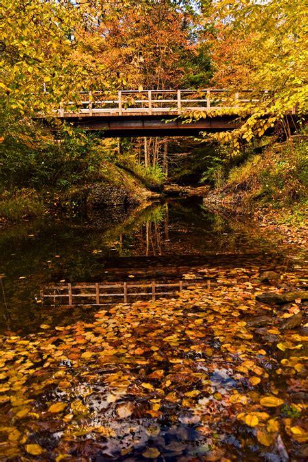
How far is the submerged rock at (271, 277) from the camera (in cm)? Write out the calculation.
Edge pixels: (260, 276), (280, 276)
Real span ≈ 38.0 cm
Span in the image = 280 - 260 = 20 px
Focal length ≈ 330 px
Distance = focal length × real span / span in the image = 330 × 38.0 / 20 = 627.0 cm
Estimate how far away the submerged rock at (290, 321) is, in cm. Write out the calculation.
Edge pixels: (280, 328), (302, 315)
Real span ≈ 33.1 cm
Span in the image = √((302 - 280)² + (328 - 315)²) = 26 px
Distance = focal length × real span / span in the image = 330 × 33.1 / 26 = 420.1 cm
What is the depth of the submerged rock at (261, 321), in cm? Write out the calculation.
Edge pixels: (246, 323), (271, 318)
Real span ≈ 34.4 cm
Span in the image = √((271 - 246)² + (323 - 318)²) = 25 px
Distance = focal length × real span / span in the image = 330 × 34.4 / 25 = 454.1 cm
